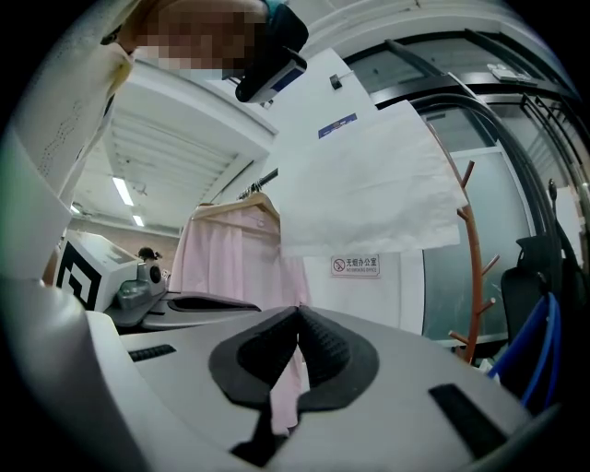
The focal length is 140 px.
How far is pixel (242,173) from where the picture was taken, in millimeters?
1684 millimeters.
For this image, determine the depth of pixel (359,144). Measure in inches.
10.6 inches.
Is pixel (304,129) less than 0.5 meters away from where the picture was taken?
No.
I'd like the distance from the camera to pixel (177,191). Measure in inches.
89.6 inches.
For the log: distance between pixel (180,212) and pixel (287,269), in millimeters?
4450 millimeters.
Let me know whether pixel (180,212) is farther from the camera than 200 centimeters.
Yes.
